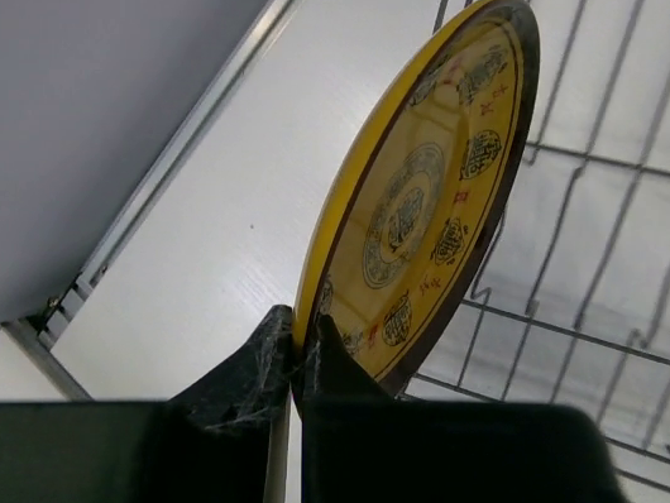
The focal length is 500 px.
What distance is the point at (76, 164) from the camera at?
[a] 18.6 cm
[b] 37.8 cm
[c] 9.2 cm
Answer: b
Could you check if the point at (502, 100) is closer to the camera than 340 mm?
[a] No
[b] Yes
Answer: b
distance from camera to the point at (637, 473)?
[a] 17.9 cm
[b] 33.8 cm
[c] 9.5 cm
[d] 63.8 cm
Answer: b
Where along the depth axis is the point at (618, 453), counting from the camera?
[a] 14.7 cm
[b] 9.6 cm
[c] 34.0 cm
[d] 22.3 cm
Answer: c
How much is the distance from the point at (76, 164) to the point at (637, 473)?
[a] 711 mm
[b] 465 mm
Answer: b
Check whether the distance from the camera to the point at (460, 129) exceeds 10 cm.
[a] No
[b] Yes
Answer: b
